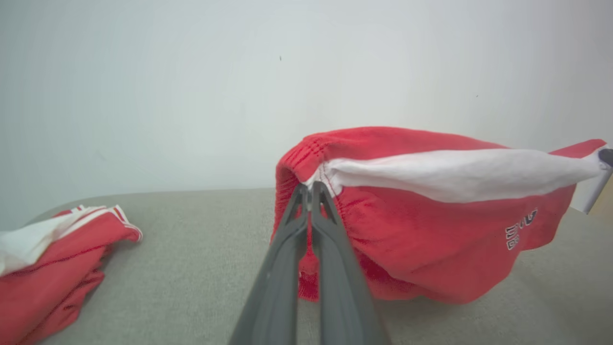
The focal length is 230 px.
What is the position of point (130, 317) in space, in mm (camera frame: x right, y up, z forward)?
(-168, -127, 214)

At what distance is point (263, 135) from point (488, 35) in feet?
2.249

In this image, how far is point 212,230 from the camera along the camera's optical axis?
1.103 feet

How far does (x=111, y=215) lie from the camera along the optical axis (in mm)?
286

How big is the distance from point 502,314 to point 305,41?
24.11 inches

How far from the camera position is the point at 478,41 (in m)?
0.627

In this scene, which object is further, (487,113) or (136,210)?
(487,113)

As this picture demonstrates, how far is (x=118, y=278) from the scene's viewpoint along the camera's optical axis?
252 millimetres

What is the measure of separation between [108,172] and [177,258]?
47.4 cm

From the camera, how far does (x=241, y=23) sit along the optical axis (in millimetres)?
516

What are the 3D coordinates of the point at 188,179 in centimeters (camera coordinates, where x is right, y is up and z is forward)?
(-31.9, 1.2, 62.4)

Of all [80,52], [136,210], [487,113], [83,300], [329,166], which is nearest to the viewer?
[329,166]

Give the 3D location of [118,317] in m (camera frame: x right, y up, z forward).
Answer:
(-0.180, -0.127, 0.213)

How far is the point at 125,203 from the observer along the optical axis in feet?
1.338

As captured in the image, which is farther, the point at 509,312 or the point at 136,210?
the point at 136,210

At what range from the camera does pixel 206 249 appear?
298mm

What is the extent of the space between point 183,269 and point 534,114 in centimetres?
108.8

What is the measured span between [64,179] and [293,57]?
0.653 metres

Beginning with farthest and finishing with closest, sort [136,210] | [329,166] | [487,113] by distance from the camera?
[487,113] > [136,210] > [329,166]

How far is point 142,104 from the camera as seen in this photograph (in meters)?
0.541

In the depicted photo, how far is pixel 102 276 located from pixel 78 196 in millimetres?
505

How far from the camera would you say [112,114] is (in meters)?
0.535

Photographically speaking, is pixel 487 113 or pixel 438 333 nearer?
pixel 438 333
